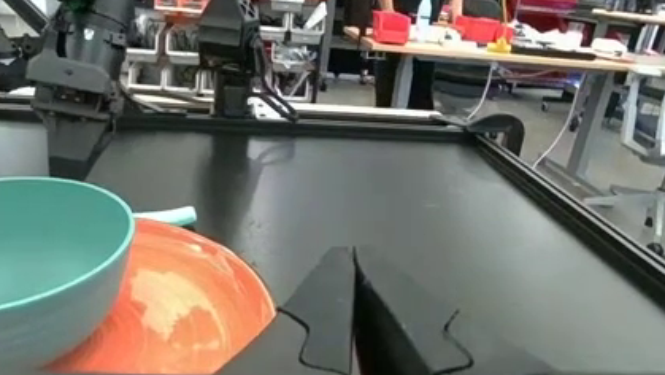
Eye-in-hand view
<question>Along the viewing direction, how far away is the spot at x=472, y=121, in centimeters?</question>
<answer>76.5</answer>
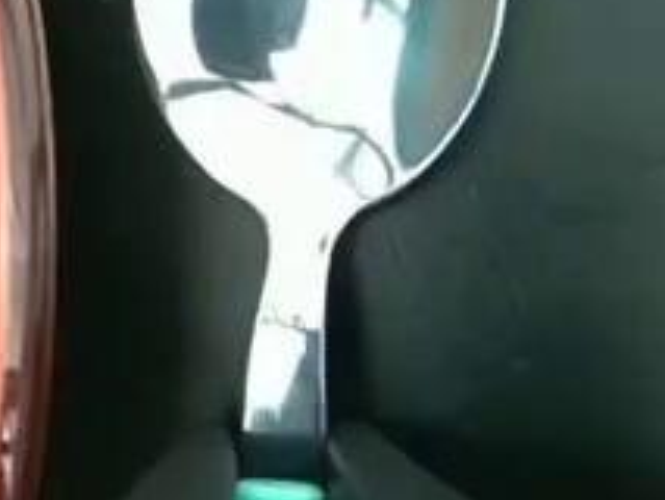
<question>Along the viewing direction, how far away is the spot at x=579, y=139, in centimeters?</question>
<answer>9.9</answer>
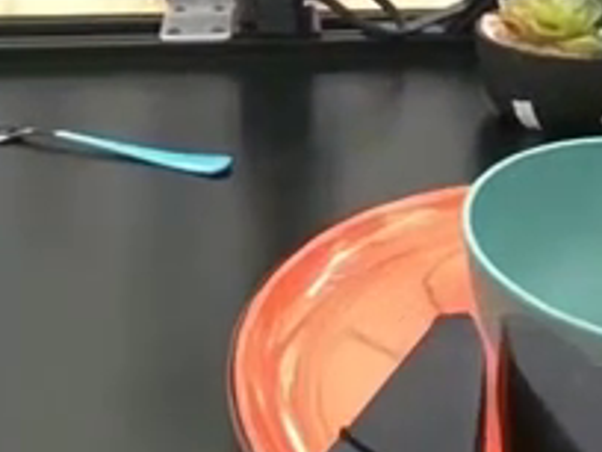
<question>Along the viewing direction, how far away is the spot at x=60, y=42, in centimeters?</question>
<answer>68.9</answer>
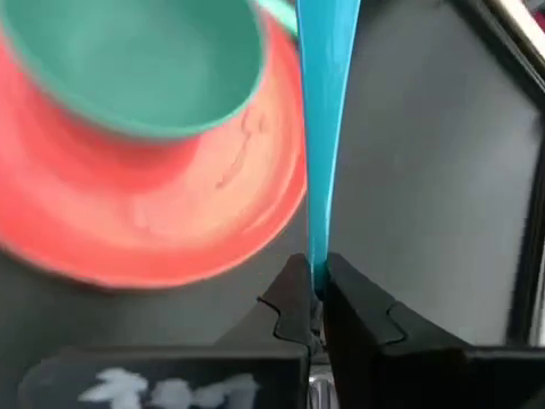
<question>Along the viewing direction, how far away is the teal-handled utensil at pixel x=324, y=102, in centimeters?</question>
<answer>7.5</answer>
